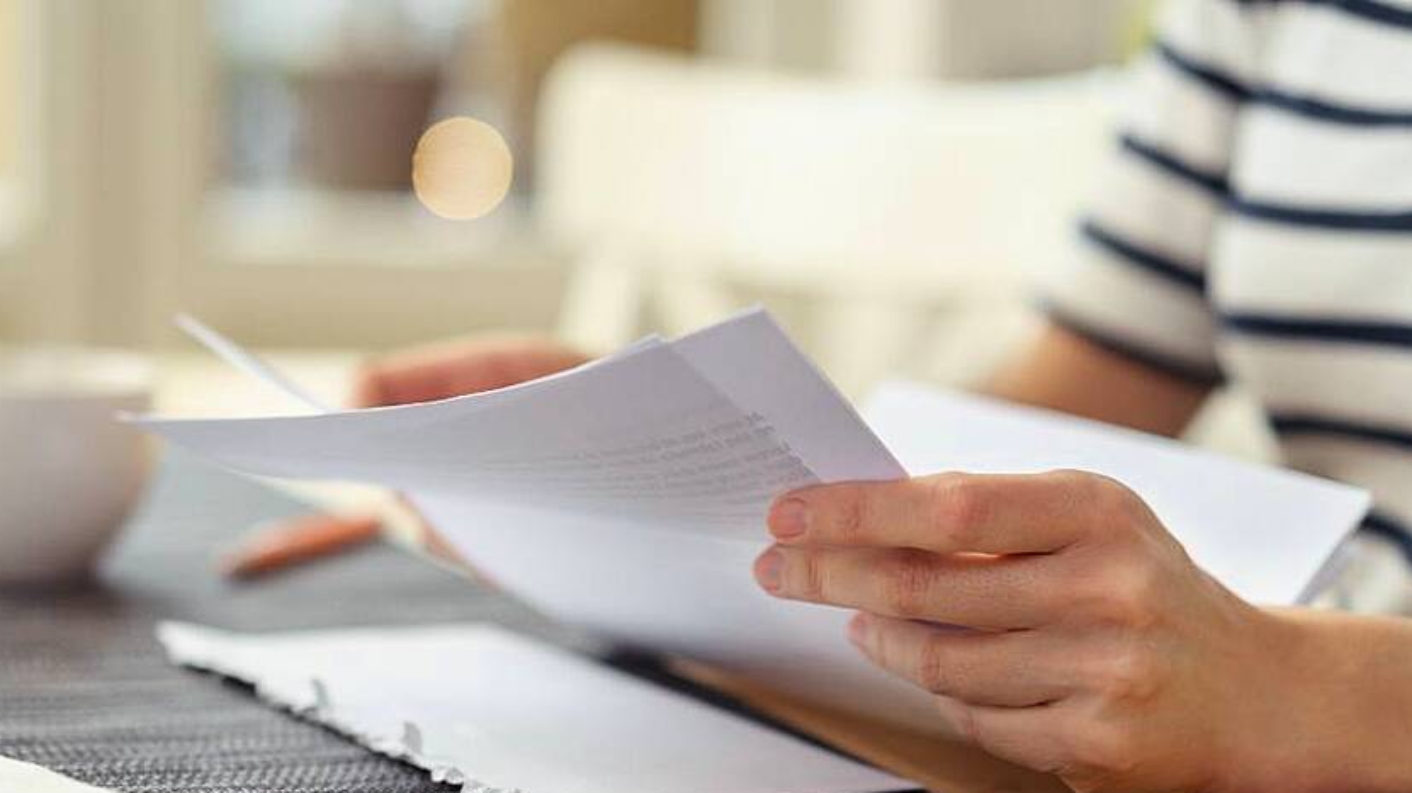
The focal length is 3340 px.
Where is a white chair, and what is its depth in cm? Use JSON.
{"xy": [811, 202], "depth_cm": 251.1}
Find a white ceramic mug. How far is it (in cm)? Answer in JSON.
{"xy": [16, 454], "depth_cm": 121.7}
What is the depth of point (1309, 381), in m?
1.334
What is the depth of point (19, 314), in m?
3.024
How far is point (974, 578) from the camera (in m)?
0.947
